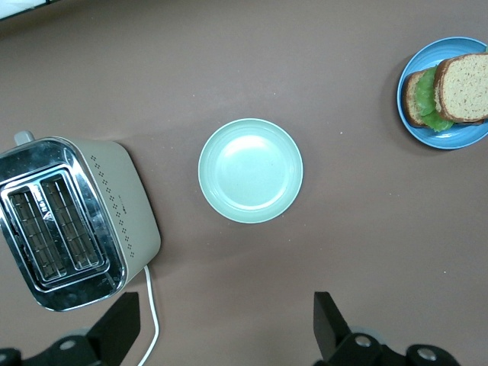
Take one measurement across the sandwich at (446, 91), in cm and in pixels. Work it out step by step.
Actual size ≈ 11.1 cm
Edges: (441, 61), (453, 125)
Size in the image = √((453 - 441)² + (125 - 61)²) = 65 px
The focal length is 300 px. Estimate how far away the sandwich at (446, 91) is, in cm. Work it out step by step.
Distance = focal length · actual size / size in the image = 300 · 11.1 / 65 = 51.2 cm
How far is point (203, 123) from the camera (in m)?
0.58
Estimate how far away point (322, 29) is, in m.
0.55
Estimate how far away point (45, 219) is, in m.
0.42
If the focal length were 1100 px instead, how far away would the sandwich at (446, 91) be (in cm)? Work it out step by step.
Distance = focal length · actual size / size in the image = 1100 · 11.1 / 65 = 187.8 cm
